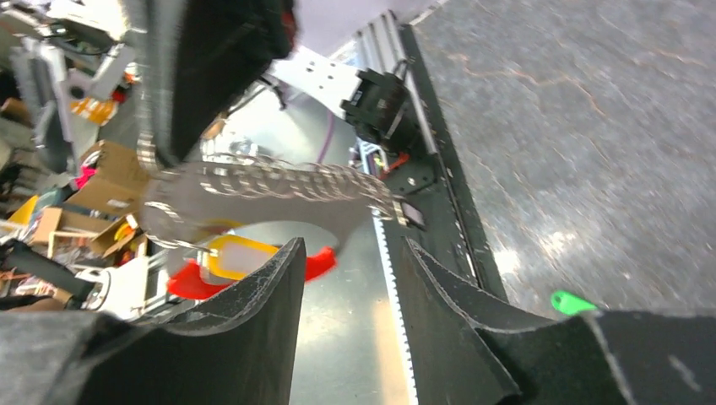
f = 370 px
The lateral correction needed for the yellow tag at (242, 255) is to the left.
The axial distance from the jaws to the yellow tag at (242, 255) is 0.7 inches.
